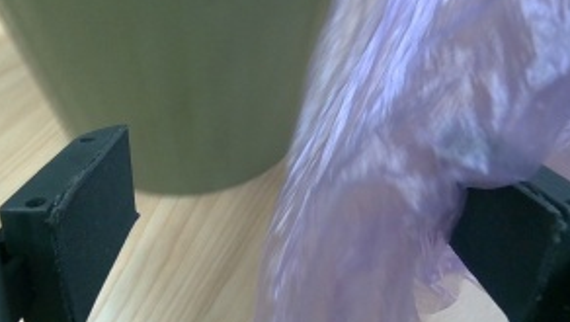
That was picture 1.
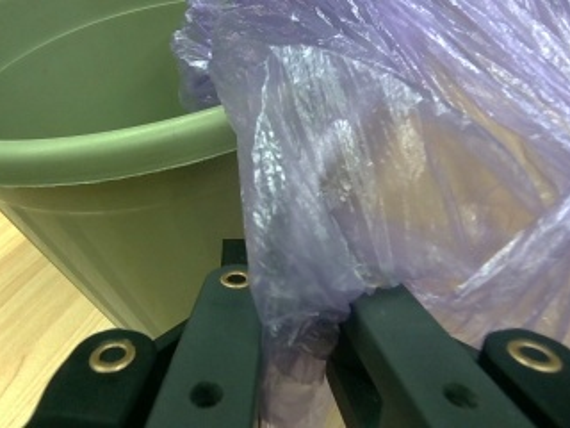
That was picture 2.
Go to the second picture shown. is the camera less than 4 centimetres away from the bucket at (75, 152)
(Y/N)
N
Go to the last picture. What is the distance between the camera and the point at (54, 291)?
29.6 centimetres
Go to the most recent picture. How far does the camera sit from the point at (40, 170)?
9.3 centimetres
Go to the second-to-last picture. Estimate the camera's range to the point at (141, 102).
18.1 centimetres
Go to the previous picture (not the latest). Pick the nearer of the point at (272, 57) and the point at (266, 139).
The point at (272, 57)
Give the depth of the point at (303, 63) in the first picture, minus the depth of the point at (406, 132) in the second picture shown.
11.9 centimetres
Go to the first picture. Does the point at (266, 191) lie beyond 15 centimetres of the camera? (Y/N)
Y
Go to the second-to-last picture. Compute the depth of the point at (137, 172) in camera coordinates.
22.5 centimetres
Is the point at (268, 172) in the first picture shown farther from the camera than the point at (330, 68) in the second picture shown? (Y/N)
Y
